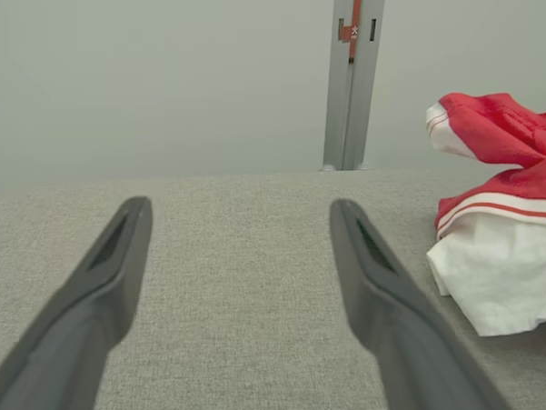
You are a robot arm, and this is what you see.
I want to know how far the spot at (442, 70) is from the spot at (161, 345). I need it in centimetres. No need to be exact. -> Somewhere around 69 centimetres.
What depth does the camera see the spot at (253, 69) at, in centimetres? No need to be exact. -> It's roughly 74 centimetres from the lens.
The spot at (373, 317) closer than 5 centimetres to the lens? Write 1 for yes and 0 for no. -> 0
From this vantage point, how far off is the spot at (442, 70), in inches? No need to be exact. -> 31 inches, roughly.
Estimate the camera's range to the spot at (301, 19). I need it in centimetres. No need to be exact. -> Close to 71 centimetres.
